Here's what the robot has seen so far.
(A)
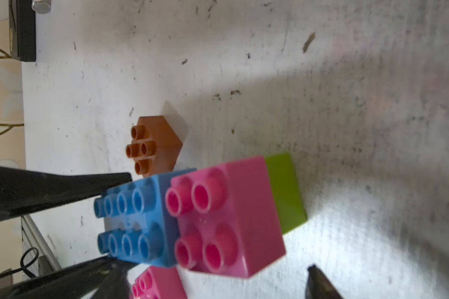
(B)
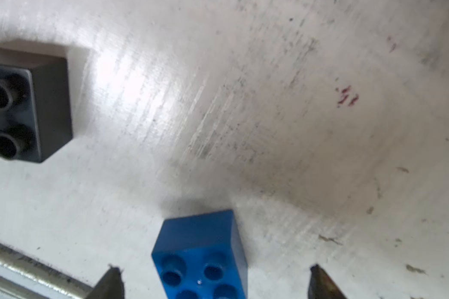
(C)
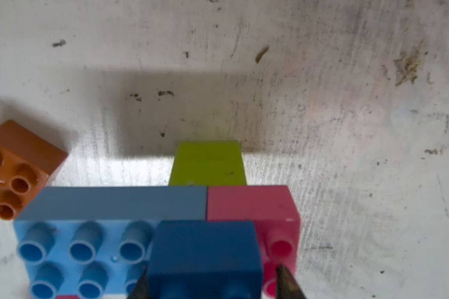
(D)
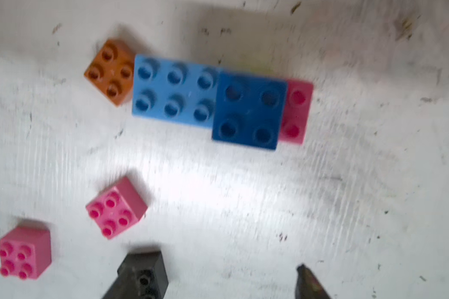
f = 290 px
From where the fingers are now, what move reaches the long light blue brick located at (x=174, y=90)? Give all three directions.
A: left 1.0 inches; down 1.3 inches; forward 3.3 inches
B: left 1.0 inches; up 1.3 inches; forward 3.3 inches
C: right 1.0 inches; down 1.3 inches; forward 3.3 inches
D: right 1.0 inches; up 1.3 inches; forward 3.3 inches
B
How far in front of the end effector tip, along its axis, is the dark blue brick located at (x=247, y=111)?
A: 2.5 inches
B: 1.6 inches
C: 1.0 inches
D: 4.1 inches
A
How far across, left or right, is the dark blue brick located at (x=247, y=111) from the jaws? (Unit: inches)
right 0.5 inches
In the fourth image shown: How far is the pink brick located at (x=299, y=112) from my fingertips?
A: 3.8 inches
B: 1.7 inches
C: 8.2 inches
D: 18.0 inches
A
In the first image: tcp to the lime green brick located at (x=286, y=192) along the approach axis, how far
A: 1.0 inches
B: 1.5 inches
B
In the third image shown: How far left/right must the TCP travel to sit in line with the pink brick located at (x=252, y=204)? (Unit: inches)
right 0.4 inches
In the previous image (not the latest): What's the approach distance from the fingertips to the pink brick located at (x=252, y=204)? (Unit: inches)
0.6 inches
